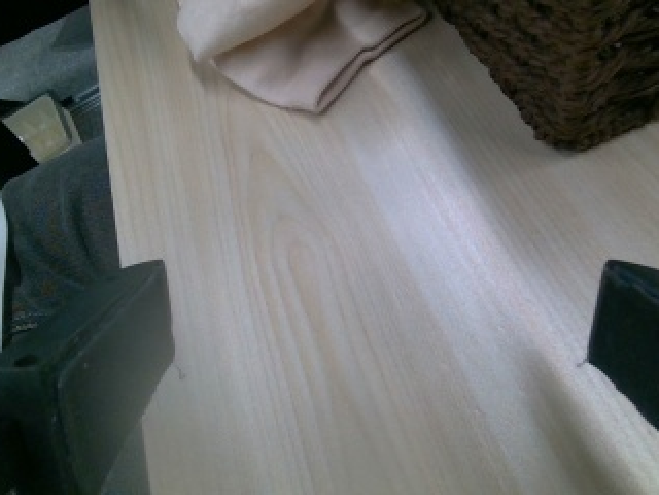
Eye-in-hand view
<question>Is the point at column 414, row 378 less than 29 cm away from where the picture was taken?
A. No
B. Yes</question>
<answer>B</answer>
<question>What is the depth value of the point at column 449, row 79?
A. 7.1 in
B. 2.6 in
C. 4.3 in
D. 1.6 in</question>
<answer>A</answer>
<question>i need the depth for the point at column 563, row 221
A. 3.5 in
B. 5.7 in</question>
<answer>B</answer>
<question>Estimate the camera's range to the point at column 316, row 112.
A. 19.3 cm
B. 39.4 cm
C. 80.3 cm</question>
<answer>A</answer>
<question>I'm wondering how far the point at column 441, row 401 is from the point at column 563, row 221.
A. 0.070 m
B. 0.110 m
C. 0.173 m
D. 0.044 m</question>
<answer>A</answer>
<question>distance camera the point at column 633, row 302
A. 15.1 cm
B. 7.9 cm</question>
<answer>B</answer>
